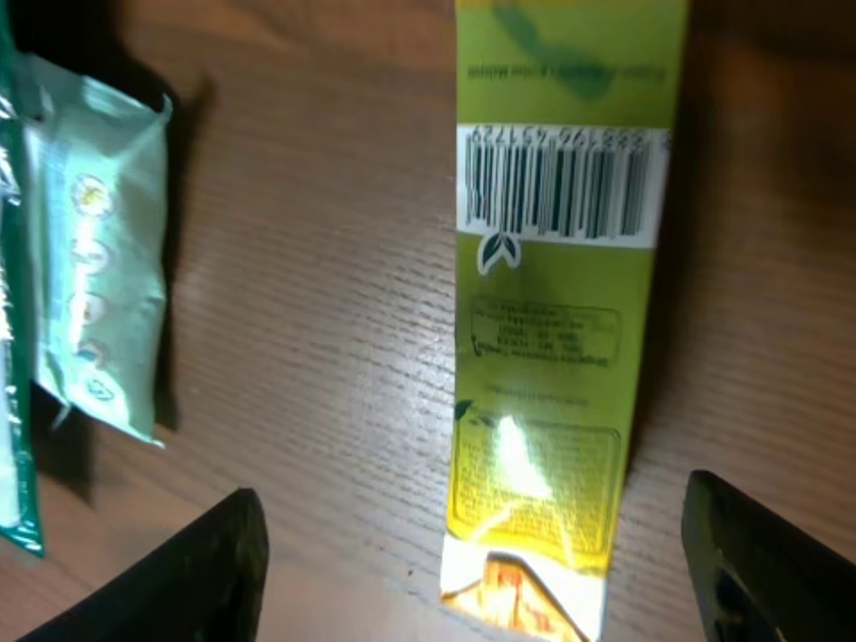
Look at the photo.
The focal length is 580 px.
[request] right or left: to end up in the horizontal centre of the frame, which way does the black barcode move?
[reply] Left.
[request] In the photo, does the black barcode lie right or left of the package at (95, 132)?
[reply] Right.
